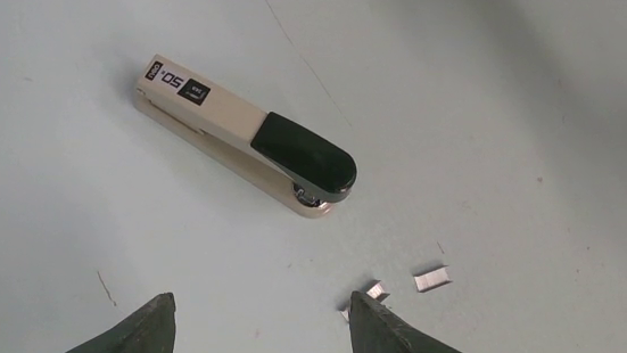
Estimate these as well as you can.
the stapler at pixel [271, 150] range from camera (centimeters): 25.1
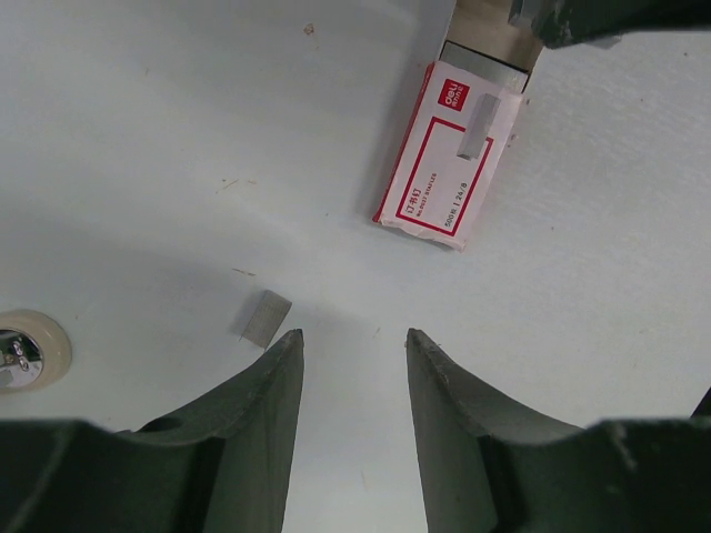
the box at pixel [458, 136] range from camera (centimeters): 16.8
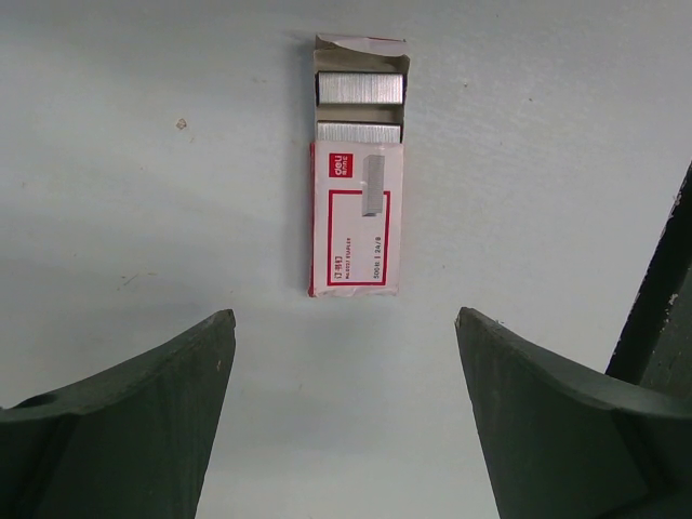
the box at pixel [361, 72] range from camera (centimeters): 17.7
